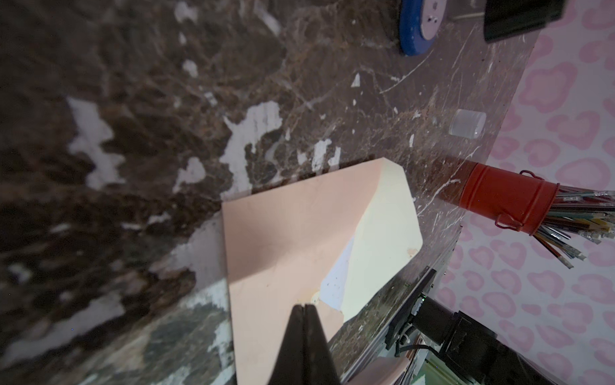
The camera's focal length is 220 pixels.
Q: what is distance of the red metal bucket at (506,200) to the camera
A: approx. 39.8 cm
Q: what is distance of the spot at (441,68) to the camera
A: approx. 17.6 cm
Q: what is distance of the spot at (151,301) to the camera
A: approx. 7.7 cm
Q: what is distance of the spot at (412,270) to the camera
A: approx. 36.8 cm
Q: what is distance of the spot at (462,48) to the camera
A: approx. 19.1 cm
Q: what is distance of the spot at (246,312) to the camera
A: approx. 11.3 cm
